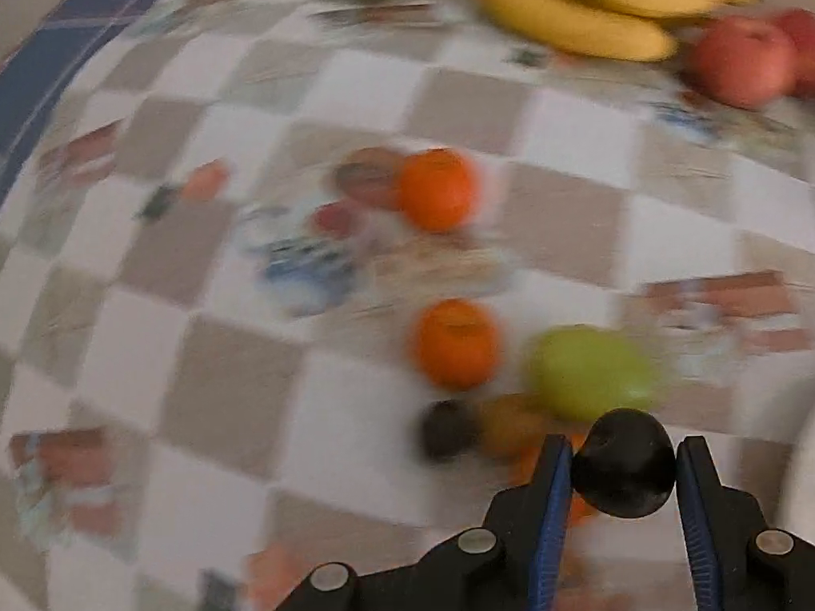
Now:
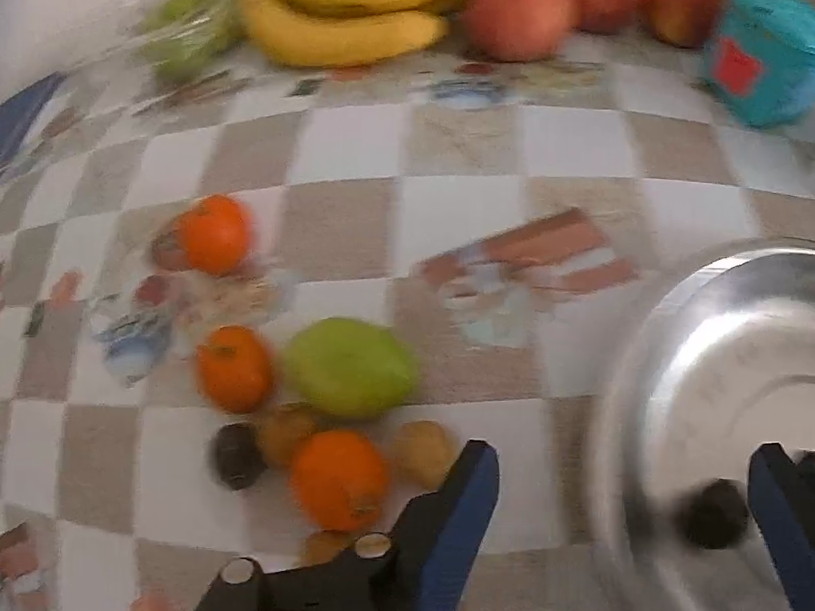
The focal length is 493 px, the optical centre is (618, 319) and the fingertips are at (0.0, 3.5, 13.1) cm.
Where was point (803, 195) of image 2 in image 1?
out of view
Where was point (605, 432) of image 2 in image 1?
[795, 480]
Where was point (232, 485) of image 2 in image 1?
[428, 462]
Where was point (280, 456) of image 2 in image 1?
[506, 448]
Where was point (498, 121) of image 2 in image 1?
[716, 164]
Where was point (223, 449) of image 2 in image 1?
[435, 426]
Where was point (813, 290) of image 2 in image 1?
out of view
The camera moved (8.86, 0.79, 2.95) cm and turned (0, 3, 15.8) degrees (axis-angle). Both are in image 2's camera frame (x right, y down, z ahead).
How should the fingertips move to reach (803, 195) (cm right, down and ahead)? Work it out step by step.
Same point in image 1: out of view, so can't triangulate
Estimated depth ≈ 31.1 cm
Right of the camera ≈ 12.6 cm
Down from the camera ≈ -8.4 cm
From the fingertips = (right, down, depth) - fingertips = (12.6, -8.4, 31.1) - (0.0, 3.5, 13.1) = (12.6, -11.9, 18.0) cm
Between the fingers? no
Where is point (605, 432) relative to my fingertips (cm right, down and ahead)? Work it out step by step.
Same point in image 1: (795, 480)
Lens distortion: too large to triangulate
Estimated depth ≈ 17.0 cm
Right of the camera = (x - centre x) * depth / focal length = (605 - 618) * 17.0 / 493 = -0.4 cm
Down from the camera = (y - centre y) * depth / focal length = (432 - 319) * 17.0 / 493 = 3.9 cm
From the fingertips = (right, down, depth) - fingertips = (-0.4, 3.9, 17.0) - (0.0, 3.5, 13.1) = (-0.4, 0.4, 3.9) cm
Between the fingers? no
